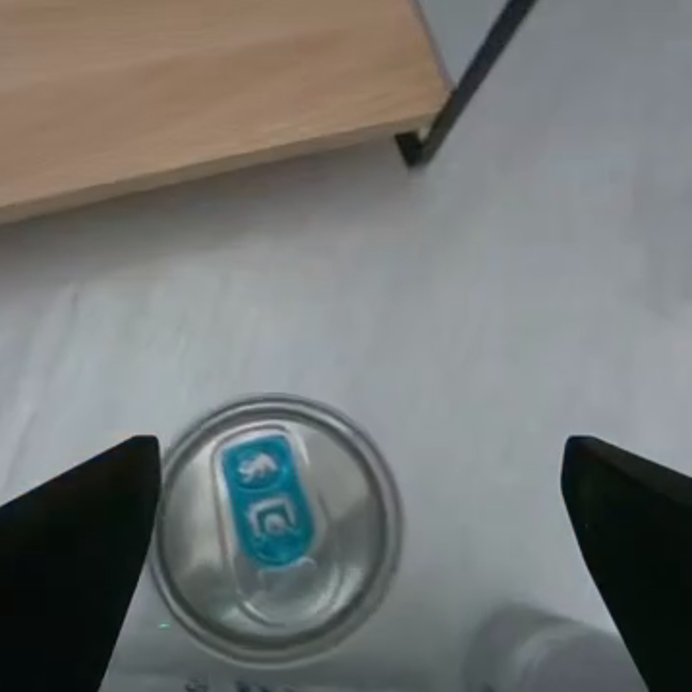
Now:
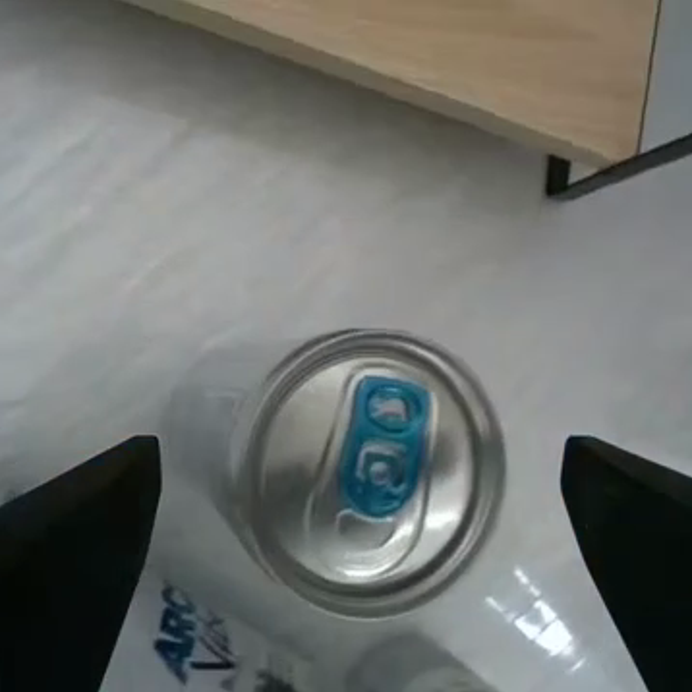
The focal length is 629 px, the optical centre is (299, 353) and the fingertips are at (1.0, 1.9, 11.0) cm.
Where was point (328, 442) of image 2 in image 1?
[219, 527]
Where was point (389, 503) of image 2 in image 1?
[296, 545]
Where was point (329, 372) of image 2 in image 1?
[193, 465]
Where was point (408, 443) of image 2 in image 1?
[288, 485]
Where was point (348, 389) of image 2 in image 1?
[215, 471]
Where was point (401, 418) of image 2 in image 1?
[271, 468]
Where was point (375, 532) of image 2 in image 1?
[299, 573]
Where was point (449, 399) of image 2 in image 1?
[307, 428]
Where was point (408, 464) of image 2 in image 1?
[296, 502]
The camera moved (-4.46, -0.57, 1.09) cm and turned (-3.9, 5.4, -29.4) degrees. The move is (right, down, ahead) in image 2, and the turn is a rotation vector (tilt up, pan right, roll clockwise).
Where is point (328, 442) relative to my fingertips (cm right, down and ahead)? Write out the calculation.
In image 1: (219, 527)
Lens distortion: small
Without the rotation = (219, 527) rotated by (3.9, -5.4, 29.4) degrees = (96, 410)
Parallax in x = 96 − 328 = -232 px
Pixels from centre = 96 − 299 = -203 px
Depth = (focal length × move right − pixels from centre × move ahead) / parallax = (629 × (-4.46) − (-203) × 1.09) / (-232) = (-2805.34 − (-221.27)) / (-232) = -2584.07 / (-232) = 11.1 cm
Right of the camera = (x − centre x) × depth / focal length = (328 − 299) × 11.1 / 629 = 0.5 cm
Down from the camera = (y − centre y) × depth / focal length = (442 − 353) × 11.1 / 629 = 1.6 cm
From the fingertips = (right, down, depth) − fingertips = (0.5, 1.6, 11.1) − (1.0, 1.9, 11.0) = (-0.5, -0.3, 0.1) cm
Would the fingertips close on that exact spot? yes
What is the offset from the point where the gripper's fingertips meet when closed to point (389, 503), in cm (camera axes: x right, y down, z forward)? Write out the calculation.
In image 1: (296, 545)
Lens distortion: small
Without the rotation = (296, 545) rotated by (3.9, -5.4, 29.4) degrees = (157, 462)
Parallax in x = 157 − 389 = -232 px
Pixels from centre = 157 − 299 = -142 px
Depth = (focal length × move right − pixels from centre × move ahead) / parallax = (629 × (-4.46) − (-142) × 1.09) / (-232) = (-2805.34 − (-154.78)) / (-232) = -2650.56 / (-232) = 11.4 cm
Right of the camera = (x − centre x) × depth / focal length = (389 − 299) × 11.4 / 629 = 1.6 cm
Down from the camera = (y − centre y) × depth / focal length = (503 − 353) × 11.4 / 629 = 2.7 cm
From the fingertips = (right, down, depth) − fingertips = (1.6, 2.7, 11.4) − (1.0, 1.9, 11.0) = (0.6, 0.8, 0.4) cm
Would the fingertips close on that exact spot? yes
